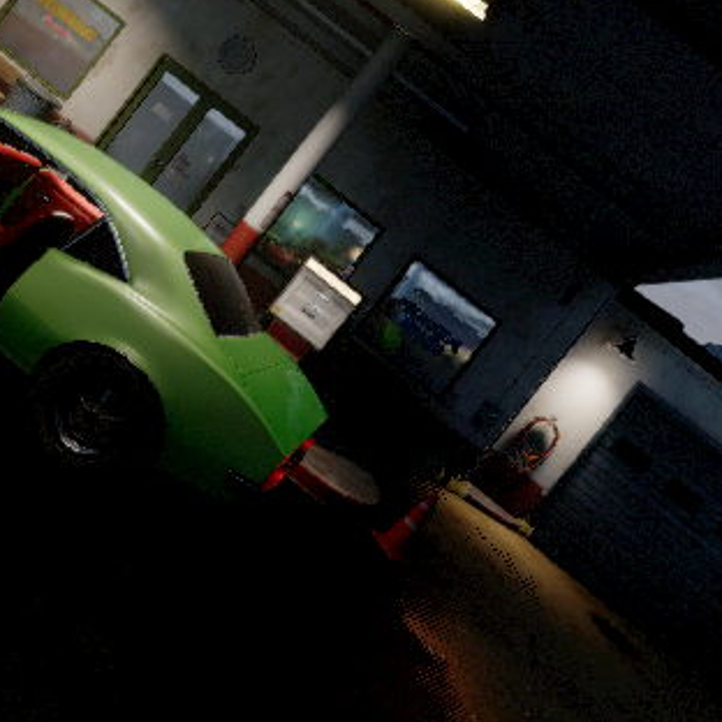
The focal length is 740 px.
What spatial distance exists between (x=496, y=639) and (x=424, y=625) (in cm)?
126

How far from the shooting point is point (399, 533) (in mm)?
7309

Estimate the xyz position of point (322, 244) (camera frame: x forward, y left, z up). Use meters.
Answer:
(11.47, 0.55, 1.85)

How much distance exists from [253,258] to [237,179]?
125 centimetres

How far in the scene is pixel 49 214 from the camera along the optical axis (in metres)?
4.81

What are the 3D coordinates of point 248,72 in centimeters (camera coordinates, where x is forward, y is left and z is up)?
(1132, 171, 451)

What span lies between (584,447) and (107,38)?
10072 millimetres

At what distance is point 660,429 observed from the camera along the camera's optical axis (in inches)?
477

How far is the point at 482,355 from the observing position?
11.3 metres

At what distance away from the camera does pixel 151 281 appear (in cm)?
458

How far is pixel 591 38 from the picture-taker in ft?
16.4

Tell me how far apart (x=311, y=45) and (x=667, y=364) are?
24.9 ft

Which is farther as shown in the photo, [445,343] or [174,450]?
[445,343]

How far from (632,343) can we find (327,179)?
541 centimetres

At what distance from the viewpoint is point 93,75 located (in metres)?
11.6

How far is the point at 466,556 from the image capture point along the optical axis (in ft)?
29.3

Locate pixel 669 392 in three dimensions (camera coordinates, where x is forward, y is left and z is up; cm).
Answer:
(1188, -510, -49)

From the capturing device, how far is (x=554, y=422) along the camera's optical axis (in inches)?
478

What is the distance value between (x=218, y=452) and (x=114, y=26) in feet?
31.6
